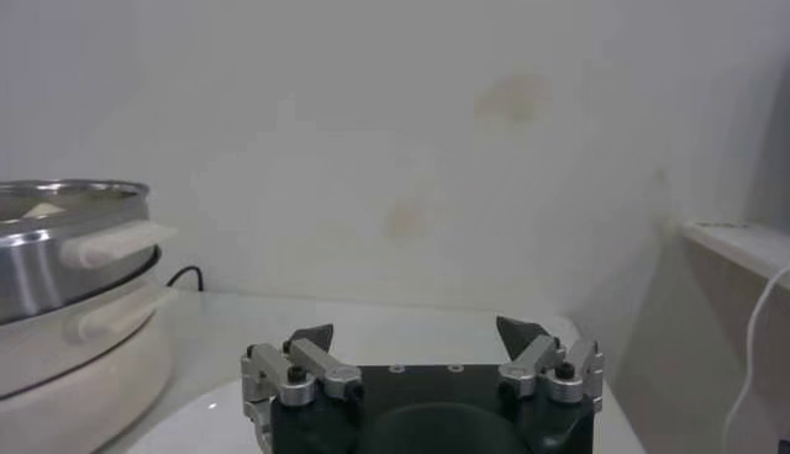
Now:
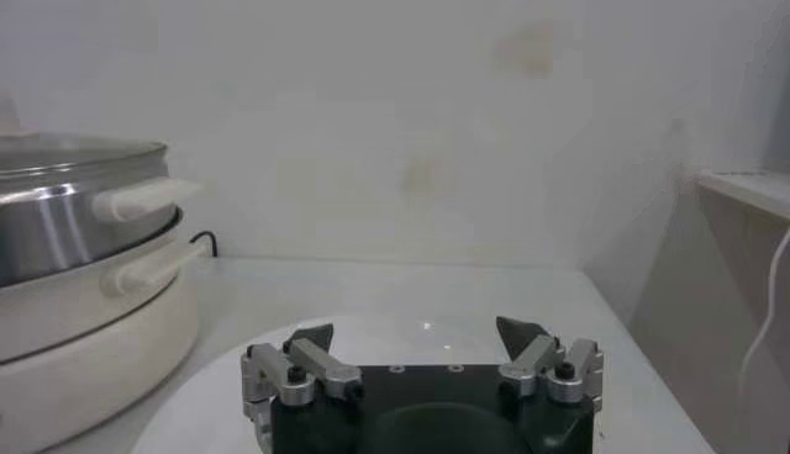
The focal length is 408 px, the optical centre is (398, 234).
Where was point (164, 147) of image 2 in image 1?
[146, 189]
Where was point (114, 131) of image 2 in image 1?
[109, 164]
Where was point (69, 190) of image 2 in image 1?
[44, 236]
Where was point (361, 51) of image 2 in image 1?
[350, 96]
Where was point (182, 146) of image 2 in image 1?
[173, 181]
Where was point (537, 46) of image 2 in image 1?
[521, 97]
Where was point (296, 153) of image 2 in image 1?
[285, 192]
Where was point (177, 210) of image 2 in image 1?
[155, 250]
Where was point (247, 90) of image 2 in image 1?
[239, 130]
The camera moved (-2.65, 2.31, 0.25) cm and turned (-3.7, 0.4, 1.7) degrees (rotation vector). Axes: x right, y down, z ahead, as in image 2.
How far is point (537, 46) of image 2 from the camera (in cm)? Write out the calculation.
Same point in image 1: (521, 97)
Lens distortion: small
Without the rotation = (521, 97) rotated by (3.7, -0.4, -1.7) degrees = (516, 64)
Disparity in x = 516 − 537 = -21 px
Pixels from centre = 516 − 398 = 118 px
Depth = (focal length × move right − pixels from centre × move ahead) / disparity = (408 × (-2.65) − 118 × 0.25) / (-21) = (-1081.2 − 29.5) / (-21) = -1110.7 / (-21) = 52.9 cm
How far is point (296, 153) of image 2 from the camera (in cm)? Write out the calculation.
Same point in image 1: (285, 192)
Lens distortion: small
Without the rotation = (285, 192) rotated by (3.7, -0.4, -1.7) degrees = (279, 169)
Disparity in x = 279 − 296 = -17 px
Pixels from centre = 279 − 398 = -119 px
Depth = (focal length × move right − pixels from centre × move ahead) / disparity = (408 × (-2.65) − (-119) × 0.25) / (-17) = (-1081.2 − (-29.75)) / (-17) = -1051.45 / (-17) = 61.9 cm
